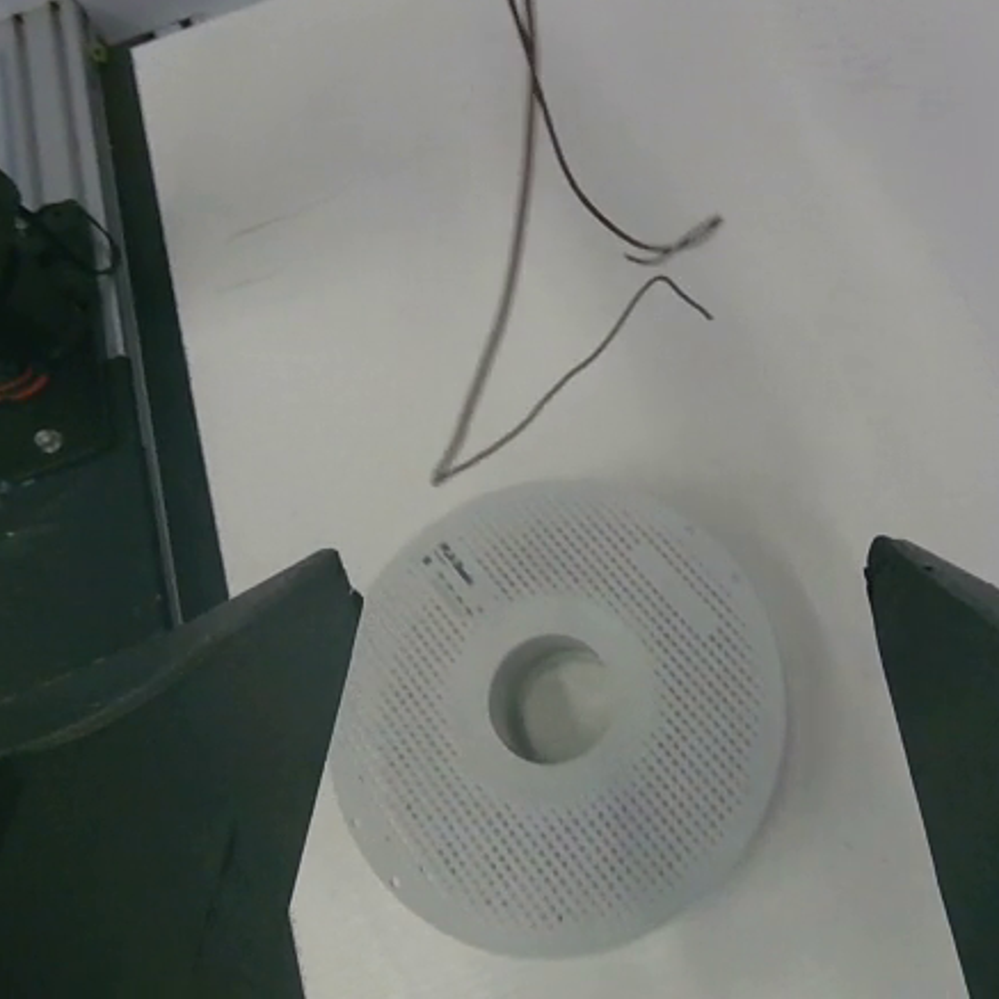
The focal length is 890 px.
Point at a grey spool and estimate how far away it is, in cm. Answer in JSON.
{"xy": [529, 856], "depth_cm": 35.8}
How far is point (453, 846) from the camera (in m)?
0.362
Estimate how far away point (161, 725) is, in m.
0.086
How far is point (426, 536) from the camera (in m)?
0.416
